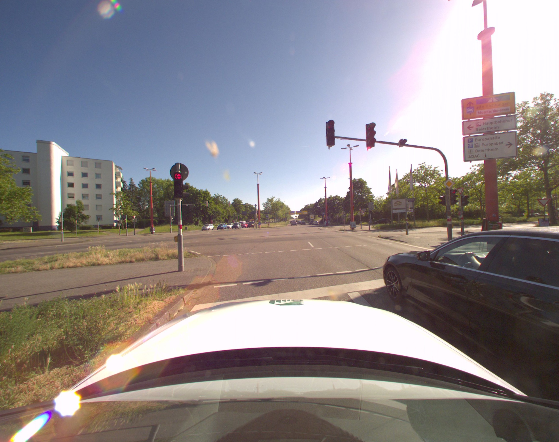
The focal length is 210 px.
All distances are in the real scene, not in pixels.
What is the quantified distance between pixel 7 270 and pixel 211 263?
7450 mm

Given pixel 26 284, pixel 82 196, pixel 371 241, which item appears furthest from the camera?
pixel 82 196

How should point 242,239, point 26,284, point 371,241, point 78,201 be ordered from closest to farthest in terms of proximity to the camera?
point 26,284 < point 371,241 < point 242,239 < point 78,201

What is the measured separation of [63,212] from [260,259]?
69.0 meters

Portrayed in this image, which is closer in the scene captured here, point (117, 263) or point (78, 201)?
point (117, 263)

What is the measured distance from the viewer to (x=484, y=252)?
2285mm

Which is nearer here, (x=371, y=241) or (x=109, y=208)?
(x=371, y=241)

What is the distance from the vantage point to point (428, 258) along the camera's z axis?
119 inches

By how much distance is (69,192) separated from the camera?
52.6 metres

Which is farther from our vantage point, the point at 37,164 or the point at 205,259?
the point at 37,164

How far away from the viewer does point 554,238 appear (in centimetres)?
175

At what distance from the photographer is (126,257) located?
30.4 feet

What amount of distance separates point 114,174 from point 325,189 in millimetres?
59661

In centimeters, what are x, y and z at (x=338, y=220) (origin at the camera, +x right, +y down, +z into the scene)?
(2046, 9, 7746)

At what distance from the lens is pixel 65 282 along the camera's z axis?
19.4 feet

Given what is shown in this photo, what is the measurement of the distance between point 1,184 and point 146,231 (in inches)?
850

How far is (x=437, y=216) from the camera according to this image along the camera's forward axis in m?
70.7

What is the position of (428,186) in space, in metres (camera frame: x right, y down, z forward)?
(24.37, -5.53, 35.21)

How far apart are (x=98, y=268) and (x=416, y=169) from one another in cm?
4277

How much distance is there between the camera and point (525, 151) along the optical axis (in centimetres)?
2222

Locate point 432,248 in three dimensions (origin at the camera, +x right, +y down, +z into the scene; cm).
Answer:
(224, 42, 313)

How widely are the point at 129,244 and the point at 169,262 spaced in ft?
39.0

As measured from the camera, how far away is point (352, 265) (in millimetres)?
7299
